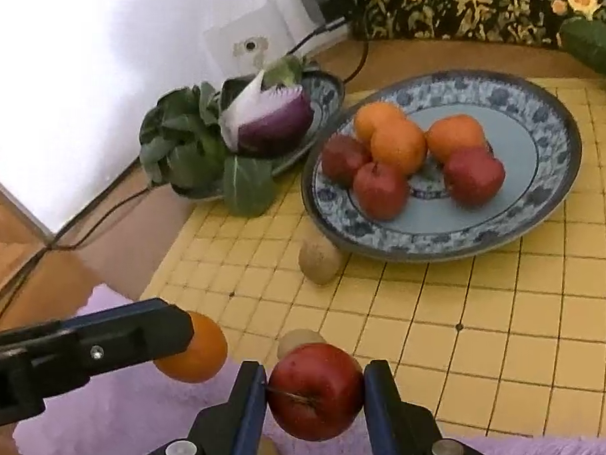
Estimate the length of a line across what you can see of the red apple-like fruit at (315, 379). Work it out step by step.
True span ≈ 2.9 cm
Endpoints: (315, 343), (315, 441)
Span in pixels = 441 − 343 = 98 px
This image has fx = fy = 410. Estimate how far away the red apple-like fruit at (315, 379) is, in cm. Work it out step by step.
Distance from the camera = focal length × true span / span in pixels = 410 × 2.9 / 98 = 12.1 cm
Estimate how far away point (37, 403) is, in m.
0.09
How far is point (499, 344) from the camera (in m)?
0.17
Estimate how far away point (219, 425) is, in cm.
8.8
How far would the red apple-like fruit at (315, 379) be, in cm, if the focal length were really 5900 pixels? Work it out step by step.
Distance from the camera = focal length × true span / span in pixels = 5900 × 2.9 / 98 = 174.6 cm
